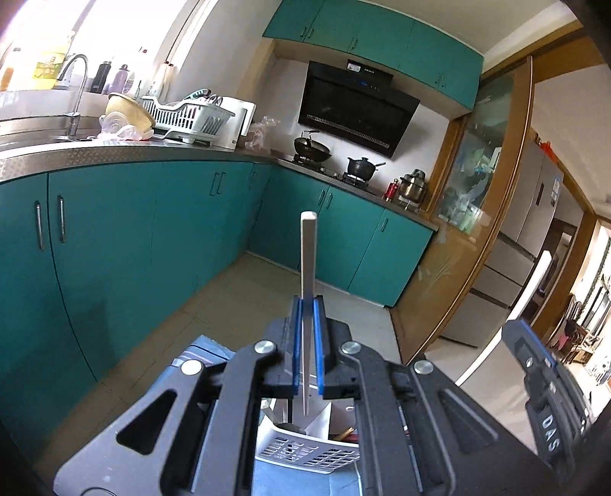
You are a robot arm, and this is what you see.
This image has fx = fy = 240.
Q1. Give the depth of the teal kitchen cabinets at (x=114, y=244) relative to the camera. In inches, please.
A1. 18.8 in

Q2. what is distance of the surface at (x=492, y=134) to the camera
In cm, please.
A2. 105.6 cm

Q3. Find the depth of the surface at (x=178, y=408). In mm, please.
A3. 47 mm

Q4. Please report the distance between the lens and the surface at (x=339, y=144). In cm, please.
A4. 193.0 cm

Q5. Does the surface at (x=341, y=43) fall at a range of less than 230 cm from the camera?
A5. Yes

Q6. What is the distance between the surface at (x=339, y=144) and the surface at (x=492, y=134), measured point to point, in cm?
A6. 128.7 cm

